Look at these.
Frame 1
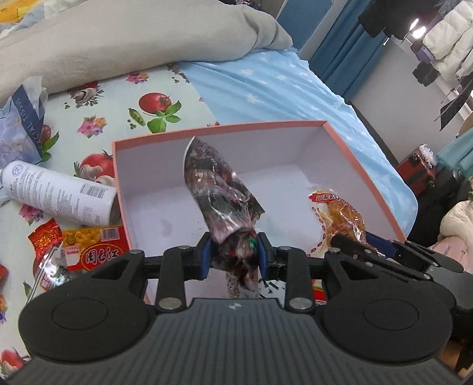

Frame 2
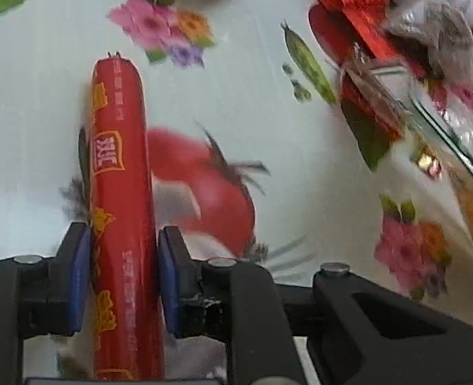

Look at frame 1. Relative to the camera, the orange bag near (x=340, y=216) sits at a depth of 20.8 centimetres.
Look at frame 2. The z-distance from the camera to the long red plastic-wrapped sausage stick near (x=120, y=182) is 15.7 centimetres.
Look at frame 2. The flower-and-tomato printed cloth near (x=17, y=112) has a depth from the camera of 18.3 centimetres.
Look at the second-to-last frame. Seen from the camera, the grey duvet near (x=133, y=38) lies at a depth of 38.6 centimetres.
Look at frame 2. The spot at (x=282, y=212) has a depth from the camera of 22.5 centimetres.
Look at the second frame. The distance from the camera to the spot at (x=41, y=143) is 18.3 centimetres.
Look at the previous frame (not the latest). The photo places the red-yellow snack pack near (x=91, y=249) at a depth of 20.0 centimetres.
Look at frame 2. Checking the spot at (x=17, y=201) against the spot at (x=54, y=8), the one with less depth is the spot at (x=17, y=201).
